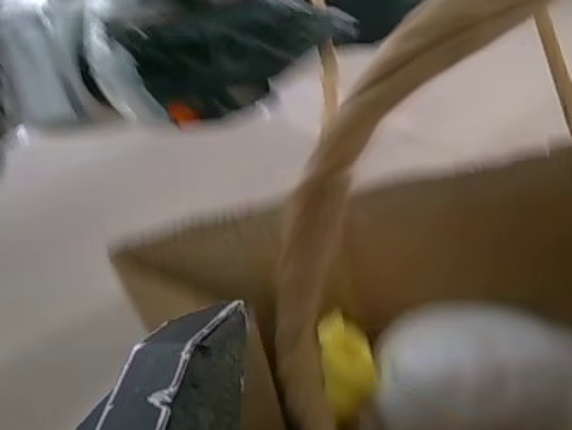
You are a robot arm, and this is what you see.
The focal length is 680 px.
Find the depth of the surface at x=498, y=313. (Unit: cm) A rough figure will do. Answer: 24 centimetres.
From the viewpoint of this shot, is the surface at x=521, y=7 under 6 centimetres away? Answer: No.
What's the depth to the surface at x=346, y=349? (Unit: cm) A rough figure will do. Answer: 24 centimetres.
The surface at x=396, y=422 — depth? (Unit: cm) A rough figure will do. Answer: 22 centimetres.
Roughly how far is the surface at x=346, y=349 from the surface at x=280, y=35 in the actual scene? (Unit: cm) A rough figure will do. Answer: 12 centimetres.
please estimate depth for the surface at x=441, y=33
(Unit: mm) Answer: 111 millimetres.
